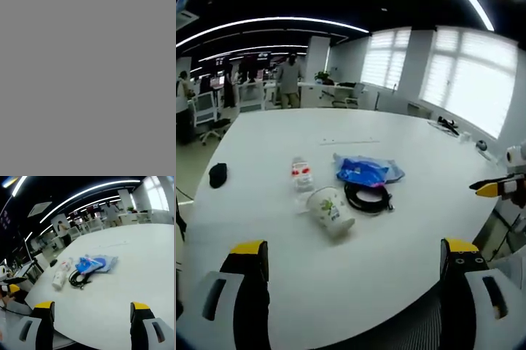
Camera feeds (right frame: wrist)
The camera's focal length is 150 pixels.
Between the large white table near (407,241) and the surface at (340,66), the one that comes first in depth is the large white table near (407,241).
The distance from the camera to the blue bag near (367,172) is 42.8 cm.
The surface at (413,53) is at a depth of 236.0 cm.
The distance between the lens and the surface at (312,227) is 29.7 cm.
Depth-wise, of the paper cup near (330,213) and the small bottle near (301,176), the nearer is the paper cup.
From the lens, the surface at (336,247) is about 26.8 cm away.
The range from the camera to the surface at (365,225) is 32.1 cm.
